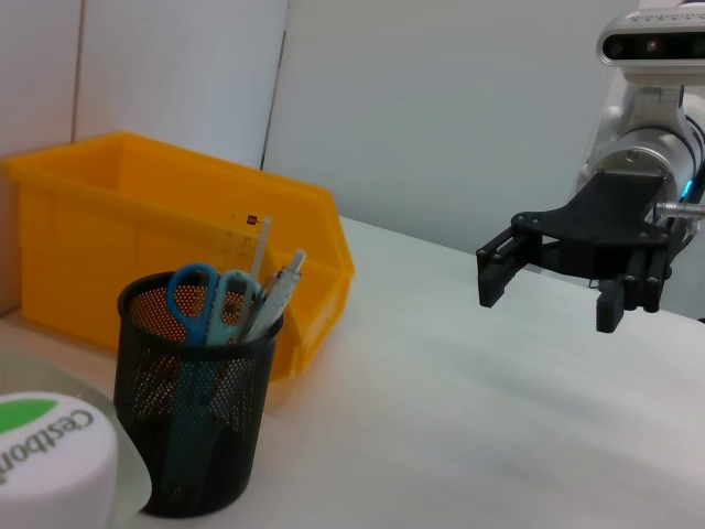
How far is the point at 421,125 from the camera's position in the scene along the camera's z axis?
0.85 metres

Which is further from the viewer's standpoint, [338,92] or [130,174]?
[338,92]

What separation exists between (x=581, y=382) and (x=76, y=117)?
0.46 metres

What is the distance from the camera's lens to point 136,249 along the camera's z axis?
1.418ft

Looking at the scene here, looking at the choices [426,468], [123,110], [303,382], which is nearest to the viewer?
[426,468]

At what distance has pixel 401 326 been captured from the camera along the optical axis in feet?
2.00

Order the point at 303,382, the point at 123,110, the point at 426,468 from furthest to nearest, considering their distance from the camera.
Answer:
the point at 123,110 → the point at 303,382 → the point at 426,468

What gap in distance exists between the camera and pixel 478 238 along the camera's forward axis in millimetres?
889

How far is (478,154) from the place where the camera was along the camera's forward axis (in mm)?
852

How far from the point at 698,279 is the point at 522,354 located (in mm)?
1675

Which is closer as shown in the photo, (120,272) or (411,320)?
(120,272)

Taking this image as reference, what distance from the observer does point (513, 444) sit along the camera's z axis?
18.76 inches

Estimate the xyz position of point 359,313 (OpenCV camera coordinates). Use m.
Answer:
(0.014, 0.043, 0.617)

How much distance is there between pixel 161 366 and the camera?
313 millimetres

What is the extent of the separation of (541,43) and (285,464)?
604mm

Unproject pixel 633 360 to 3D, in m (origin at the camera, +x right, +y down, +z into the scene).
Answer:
(0.277, 0.090, 0.648)

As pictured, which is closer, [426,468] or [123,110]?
[426,468]

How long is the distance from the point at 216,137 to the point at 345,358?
1.115 ft

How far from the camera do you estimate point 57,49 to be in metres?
0.46

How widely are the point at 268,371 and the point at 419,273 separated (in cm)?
41.1

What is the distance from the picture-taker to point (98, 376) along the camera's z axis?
44.6 cm

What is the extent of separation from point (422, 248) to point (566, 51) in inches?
11.17

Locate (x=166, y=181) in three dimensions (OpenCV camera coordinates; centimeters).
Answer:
(-14.6, -7.1, 55.4)
